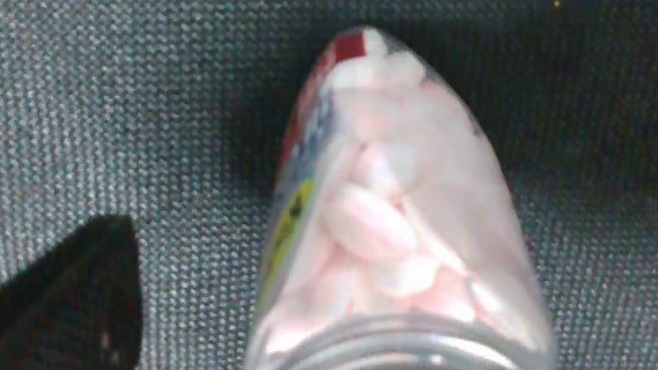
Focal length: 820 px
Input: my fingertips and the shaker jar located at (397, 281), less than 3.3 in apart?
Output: yes
